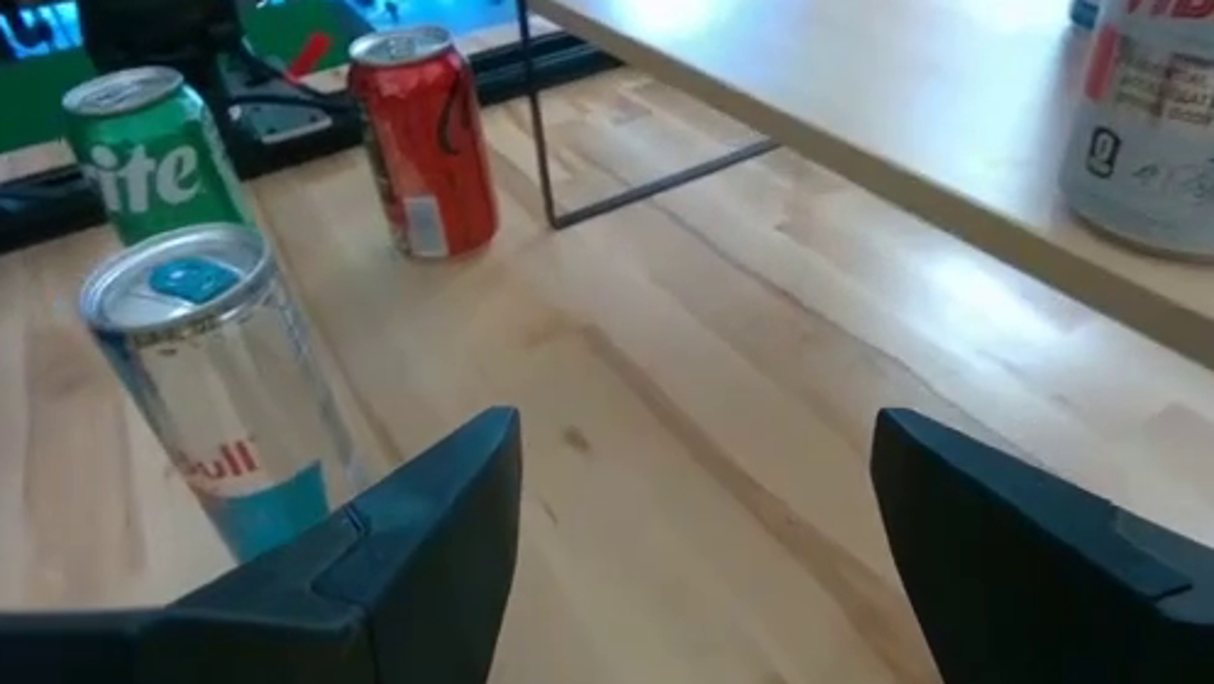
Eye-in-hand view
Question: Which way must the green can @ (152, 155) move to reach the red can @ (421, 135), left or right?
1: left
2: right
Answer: 2: right

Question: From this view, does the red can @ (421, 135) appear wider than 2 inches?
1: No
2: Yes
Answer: 2: Yes

